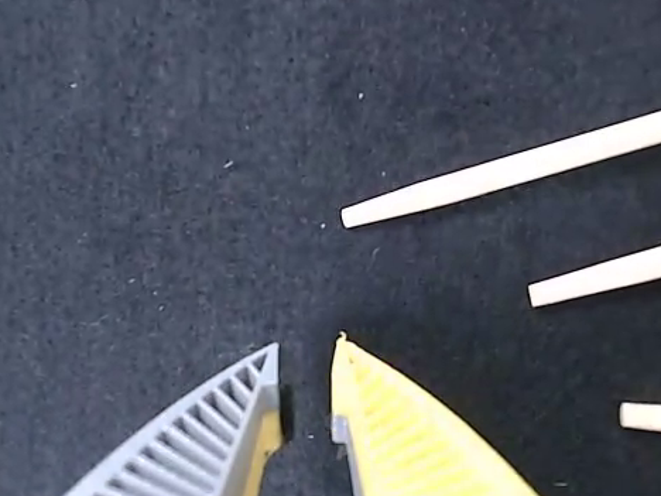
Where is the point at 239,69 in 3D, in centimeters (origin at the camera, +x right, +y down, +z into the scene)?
(-2.0, -3.8, 13.9)

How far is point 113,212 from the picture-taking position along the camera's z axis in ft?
0.47

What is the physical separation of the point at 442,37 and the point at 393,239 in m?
0.04

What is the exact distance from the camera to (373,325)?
13.1 cm

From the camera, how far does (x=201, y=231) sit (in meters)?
0.14

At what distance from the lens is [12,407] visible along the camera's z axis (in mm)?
145

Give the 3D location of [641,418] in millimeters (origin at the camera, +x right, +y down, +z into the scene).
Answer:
(58, 32, 121)

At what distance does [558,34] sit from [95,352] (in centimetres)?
11.7

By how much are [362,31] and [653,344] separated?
0.08 meters

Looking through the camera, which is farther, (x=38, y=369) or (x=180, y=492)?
(x=38, y=369)

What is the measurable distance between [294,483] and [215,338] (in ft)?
0.11

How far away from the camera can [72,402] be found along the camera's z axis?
0.466ft

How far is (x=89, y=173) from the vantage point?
144 millimetres

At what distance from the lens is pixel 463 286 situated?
0.420ft

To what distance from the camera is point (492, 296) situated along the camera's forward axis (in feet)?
0.42

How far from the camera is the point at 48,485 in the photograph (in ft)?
0.47

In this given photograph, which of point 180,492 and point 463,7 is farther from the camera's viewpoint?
point 463,7

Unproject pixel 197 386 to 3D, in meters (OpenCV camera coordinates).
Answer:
(-0.029, 0.030, 0.136)

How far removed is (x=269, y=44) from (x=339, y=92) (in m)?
0.02

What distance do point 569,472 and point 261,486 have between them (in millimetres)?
61
